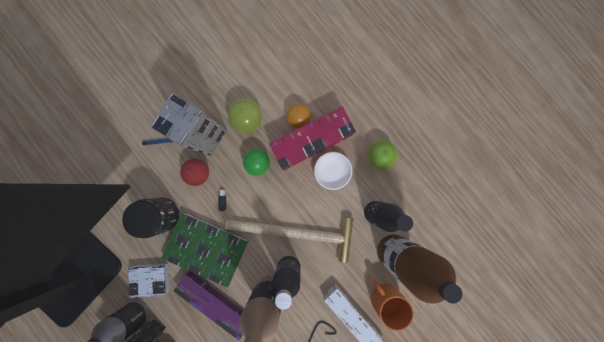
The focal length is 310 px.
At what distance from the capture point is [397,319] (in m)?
0.74

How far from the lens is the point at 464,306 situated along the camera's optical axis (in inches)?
31.09

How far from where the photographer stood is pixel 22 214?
0.46 m

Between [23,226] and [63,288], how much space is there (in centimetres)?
33.4

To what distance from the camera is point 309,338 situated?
787 millimetres

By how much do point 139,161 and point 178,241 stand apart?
23.3 cm

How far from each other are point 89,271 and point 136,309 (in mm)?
163

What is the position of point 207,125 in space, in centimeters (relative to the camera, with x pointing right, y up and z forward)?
(-20.2, 9.9, 66.8)

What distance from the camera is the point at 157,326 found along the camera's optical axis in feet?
2.53

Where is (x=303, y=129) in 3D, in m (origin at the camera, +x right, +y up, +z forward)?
(0.004, 0.099, 0.742)

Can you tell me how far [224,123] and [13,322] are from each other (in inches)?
28.87

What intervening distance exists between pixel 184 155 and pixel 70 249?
316 mm

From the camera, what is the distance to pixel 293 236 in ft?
2.55

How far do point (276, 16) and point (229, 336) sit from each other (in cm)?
83.6

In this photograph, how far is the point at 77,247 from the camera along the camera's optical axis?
78.8 centimetres

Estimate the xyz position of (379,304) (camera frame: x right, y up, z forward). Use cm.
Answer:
(17.8, -30.5, 71.1)

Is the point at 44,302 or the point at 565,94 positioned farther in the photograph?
the point at 565,94

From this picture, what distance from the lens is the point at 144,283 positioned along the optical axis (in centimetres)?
76.6

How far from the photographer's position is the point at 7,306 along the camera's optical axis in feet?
1.90
